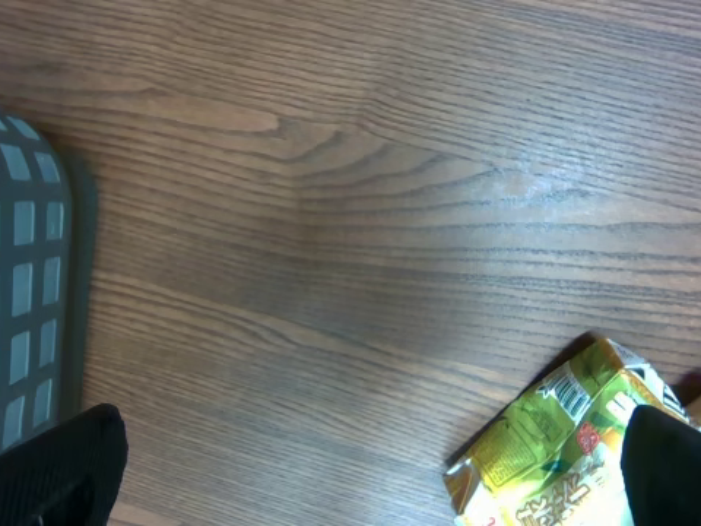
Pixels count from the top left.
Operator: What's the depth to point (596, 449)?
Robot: ~23.5 cm
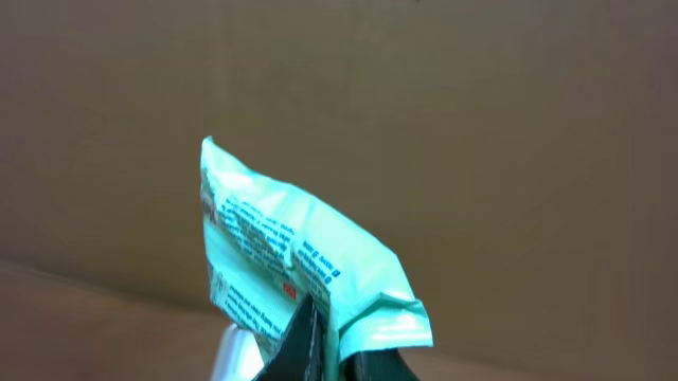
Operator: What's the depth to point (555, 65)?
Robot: ~30.5 cm
